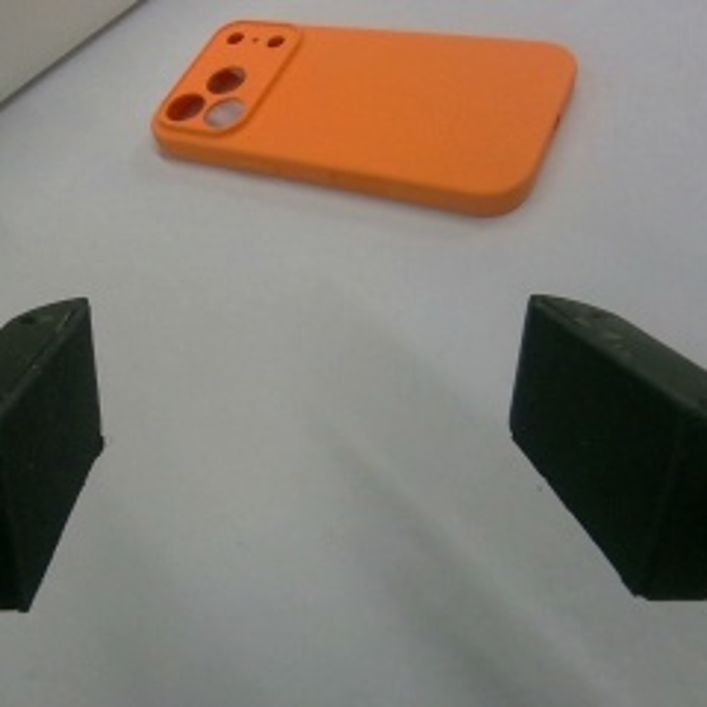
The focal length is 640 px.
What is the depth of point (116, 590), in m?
0.18
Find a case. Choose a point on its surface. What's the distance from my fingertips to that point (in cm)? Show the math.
Where the fingertips would meet: pixel (311, 390), depth ~ 11.2 cm
Case: pixel (375, 95), depth ~ 23.3 cm
Forward = object depth - fingertip depth = 23.3 - 11.2 = 12.1 cm
Right of the fingertips ~ 3.3 cm
Down from the fingertips ~ -10.0 cm
Distance = sqrt(forward**2 + right**2 + down**2) = sqrt(12.1**2 + 3.3**2 + (-10.0)**2) = 16.0 cm
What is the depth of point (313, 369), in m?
0.20
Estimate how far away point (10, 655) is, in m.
0.17
